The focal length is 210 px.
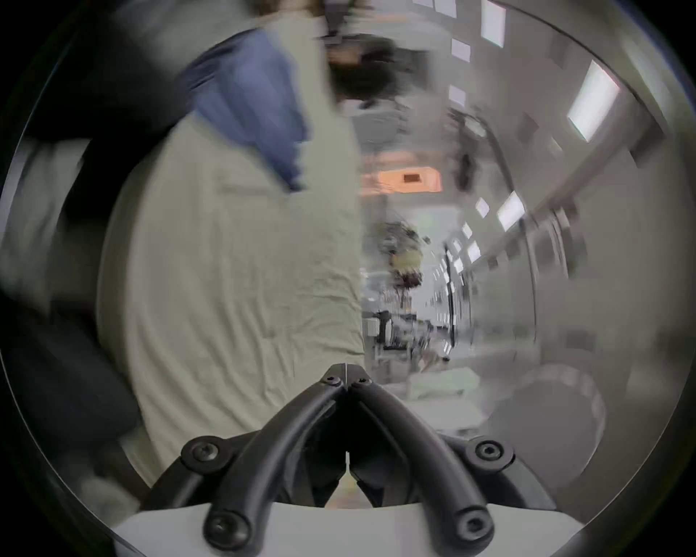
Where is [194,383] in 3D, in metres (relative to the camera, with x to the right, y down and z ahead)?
(-0.229, 0.155, 0.224)

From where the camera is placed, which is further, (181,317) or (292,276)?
(292,276)

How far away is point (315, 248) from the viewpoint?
2.183 feet

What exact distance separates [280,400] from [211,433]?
0.219m

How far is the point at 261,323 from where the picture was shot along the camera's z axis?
0.403m

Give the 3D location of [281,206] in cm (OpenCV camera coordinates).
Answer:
(-16.0, -17.5, 46.1)

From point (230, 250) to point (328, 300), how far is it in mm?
493

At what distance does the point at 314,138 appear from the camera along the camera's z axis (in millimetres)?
590

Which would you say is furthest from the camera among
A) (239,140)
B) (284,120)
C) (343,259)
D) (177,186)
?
(343,259)

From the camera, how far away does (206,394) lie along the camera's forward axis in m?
0.241

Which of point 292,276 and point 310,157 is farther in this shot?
point 310,157

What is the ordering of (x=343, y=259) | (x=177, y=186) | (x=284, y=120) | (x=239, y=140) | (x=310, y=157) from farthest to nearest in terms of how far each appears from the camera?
(x=343, y=259) > (x=310, y=157) > (x=284, y=120) > (x=239, y=140) > (x=177, y=186)

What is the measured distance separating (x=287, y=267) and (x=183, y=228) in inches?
11.51

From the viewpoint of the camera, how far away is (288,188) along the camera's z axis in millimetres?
476

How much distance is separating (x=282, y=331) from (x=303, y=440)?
0.448m

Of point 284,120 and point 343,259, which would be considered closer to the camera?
point 284,120

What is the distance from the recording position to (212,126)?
8.77 inches

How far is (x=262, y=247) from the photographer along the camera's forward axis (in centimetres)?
40.3

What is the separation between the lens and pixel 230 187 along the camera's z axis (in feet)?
0.976

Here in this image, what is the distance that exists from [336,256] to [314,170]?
1.234 feet

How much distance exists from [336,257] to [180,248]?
682 mm

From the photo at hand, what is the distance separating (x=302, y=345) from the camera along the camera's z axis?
563mm

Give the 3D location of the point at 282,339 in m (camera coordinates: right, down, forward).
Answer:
(-0.160, 0.146, 0.470)
